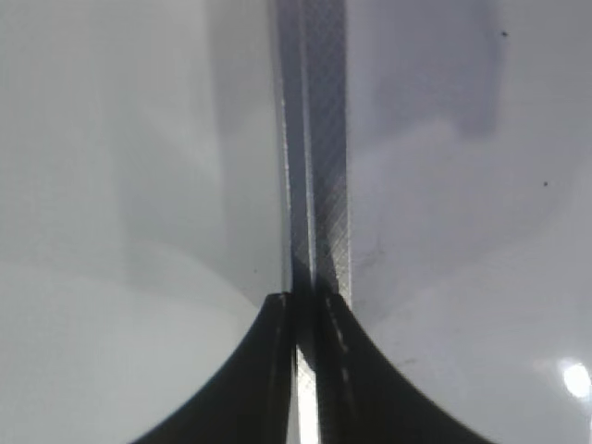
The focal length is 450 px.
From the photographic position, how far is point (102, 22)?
0.110 meters

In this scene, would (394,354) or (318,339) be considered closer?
(318,339)

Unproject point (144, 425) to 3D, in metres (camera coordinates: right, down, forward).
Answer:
(-0.045, 0.064, 0.135)

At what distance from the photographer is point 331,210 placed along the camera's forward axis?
0.119 metres

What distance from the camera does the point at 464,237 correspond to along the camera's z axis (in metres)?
0.127

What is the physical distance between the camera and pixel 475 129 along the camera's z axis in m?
0.121

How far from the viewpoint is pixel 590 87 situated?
0.122 metres

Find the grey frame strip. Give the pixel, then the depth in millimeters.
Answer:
[316,149], 115 millimeters

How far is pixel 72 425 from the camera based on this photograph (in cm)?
13.2

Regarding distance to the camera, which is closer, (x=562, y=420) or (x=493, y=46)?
(x=493, y=46)

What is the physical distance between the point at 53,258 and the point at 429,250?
102 millimetres

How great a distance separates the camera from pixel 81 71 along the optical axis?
112 mm

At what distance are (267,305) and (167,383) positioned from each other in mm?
49

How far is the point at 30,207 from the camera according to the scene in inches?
4.63

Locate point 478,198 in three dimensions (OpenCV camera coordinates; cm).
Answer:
(5.0, -0.2, 12.5)

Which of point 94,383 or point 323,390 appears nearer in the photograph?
point 323,390

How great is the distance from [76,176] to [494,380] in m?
0.133

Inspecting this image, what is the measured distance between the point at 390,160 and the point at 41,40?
0.297 feet
